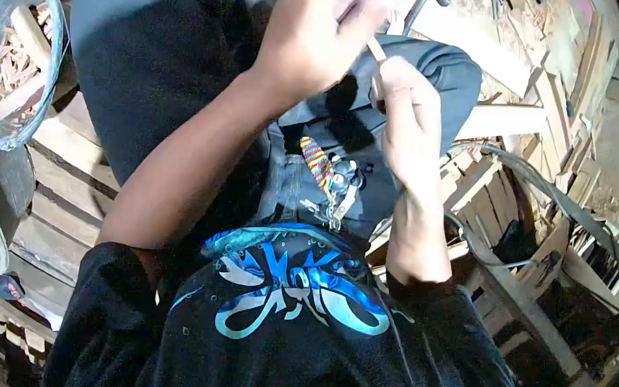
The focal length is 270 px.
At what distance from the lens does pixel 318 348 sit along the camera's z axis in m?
0.191

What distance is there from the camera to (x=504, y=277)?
20.34 inches

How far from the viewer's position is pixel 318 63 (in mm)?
167

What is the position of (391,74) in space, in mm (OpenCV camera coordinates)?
(62, -91, 182)

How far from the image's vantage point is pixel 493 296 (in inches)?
39.24

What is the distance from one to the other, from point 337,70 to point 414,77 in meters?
0.062

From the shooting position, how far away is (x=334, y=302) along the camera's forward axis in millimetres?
223

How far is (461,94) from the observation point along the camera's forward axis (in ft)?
1.110

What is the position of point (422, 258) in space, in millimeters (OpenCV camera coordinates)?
(133, 76, 290)

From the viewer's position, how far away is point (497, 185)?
0.784m

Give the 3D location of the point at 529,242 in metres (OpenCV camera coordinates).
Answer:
(1.112, 0.236, 0.993)

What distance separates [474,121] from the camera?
713mm

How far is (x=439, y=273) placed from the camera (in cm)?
30.4
